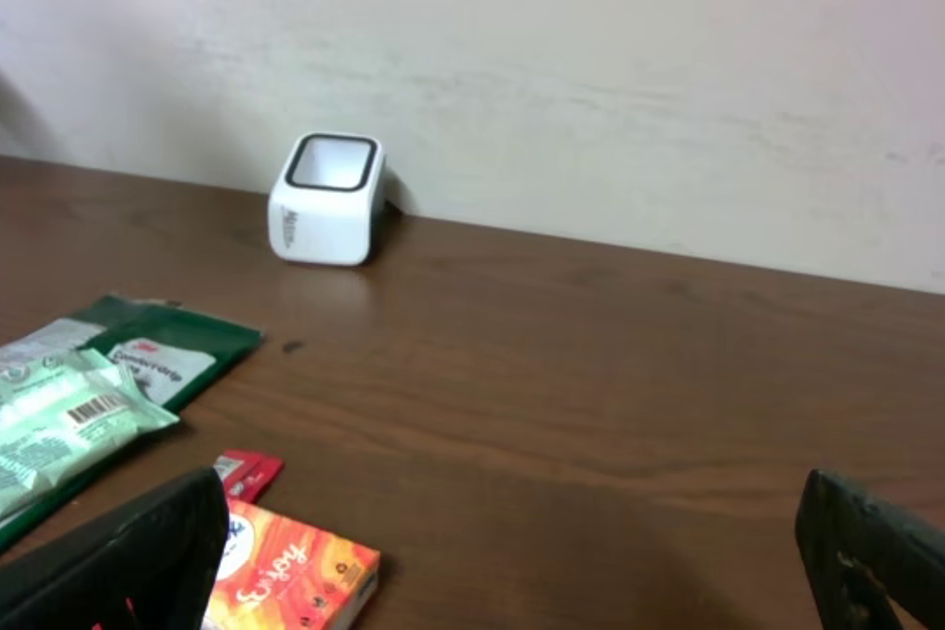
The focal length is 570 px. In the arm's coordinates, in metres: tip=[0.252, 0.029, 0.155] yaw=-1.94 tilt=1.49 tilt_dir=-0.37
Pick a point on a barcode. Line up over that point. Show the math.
Barcode: pixel (104, 403)
Where the gripper would land: below the image
Gap right in the image ≈ -0.202 m
Gap up in the image ≈ 0.163 m
Image right, in the arm's axes = (cos(yaw), sin(yaw)) = (cos(-1.94), sin(-1.94)) = (-0.361, -0.933)
Image up, in the arm's axes = (-sin(yaw), cos(yaw)) = (0.933, -0.361)
Move = gap right × image right + gap up × image up = -0.202 × (-0.361, -0.933) + 0.163 × (0.933, -0.361) = (0.225, 0.130) m
Goal = tip + move = (0.252, 0.029) + (0.225, 0.130) = (0.477, 0.159) m
Distance to move = √(0.225² + 0.130²) = 0.260 m
Lined up already (within 0.02 m)? 0.260 ≥ 0.02, so no
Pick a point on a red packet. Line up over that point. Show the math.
Red packet: pixel (249, 469)
Where the gripper would land: below the image
Gap right in the image ≈ -0.127 m
Gap up in the image ≈ 0.151 m
Image right, in the arm's axes = (cos(yaw), sin(yaw)) = (cos(-1.94), sin(-1.94)) = (-0.361, -0.933)
Image up, in the arm's axes = (-sin(yaw), cos(yaw)) = (0.933, -0.361)
Move = gap right × image right + gap up × image up = -0.127 × (-0.361, -0.933) + 0.151 × (0.933, -0.361) = (0.187, 0.064) m
Goal = tip + move = (0.252, 0.029) + (0.187, 0.064) = (0.439, 0.093) m
Distance to move = √(0.187² + 0.064²) = 0.198 m
Lined up already (within 0.02 m)? 0.198 ≥ 0.02, so no
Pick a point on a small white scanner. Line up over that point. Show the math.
Small white scanner: pixel (326, 195)
Where the gripper would land: below the image
Gap right in the image ≈ -0.152 m
Gap up in the image ≈ 0.402 m
Image right, in the arm's axes = (cos(yaw), sin(yaw)) = (cos(-1.94), sin(-1.94)) = (-0.361, -0.933)
Image up, in the arm's axes = (-sin(yaw), cos(yaw)) = (0.933, -0.361)
Move = gap right × image right + gap up × image up = -0.152 × (-0.361, -0.933) + 0.402 × (0.933, -0.361) = (0.430, -0.003) m
Goal = tip + move = (0.252, 0.029) + (0.430, -0.003) = (0.682, 0.026) m
Distance to move = √(0.430² + (-0.003)²) = 0.430 m
Lined up already (within 0.02 m)? 0.430 ≥ 0.02, so no
